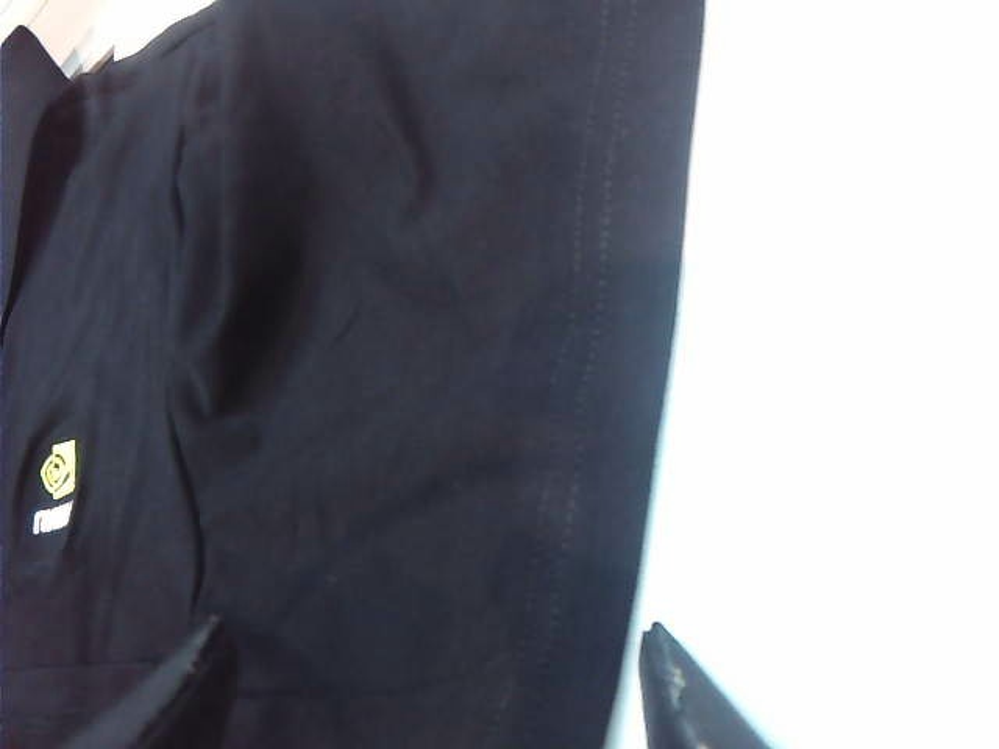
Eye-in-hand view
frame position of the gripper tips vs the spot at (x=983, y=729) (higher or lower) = higher
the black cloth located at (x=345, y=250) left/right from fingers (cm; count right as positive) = -3.4
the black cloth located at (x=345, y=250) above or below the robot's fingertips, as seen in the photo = above
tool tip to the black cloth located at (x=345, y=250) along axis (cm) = 10.5
